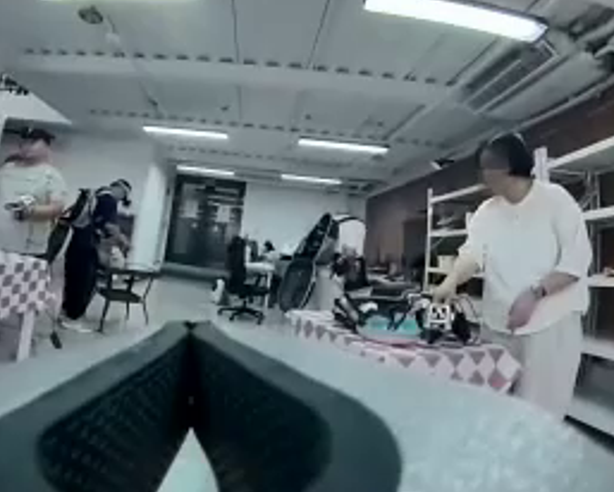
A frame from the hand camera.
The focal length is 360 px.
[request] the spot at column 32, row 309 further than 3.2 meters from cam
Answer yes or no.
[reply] No.
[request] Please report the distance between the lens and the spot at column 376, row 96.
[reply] Approx. 3.47 meters.
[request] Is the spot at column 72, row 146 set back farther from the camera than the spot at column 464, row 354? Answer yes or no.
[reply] Yes.
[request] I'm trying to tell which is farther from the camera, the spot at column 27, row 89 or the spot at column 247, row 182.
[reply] The spot at column 247, row 182.
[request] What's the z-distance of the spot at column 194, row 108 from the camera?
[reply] Approx. 4.28 meters.
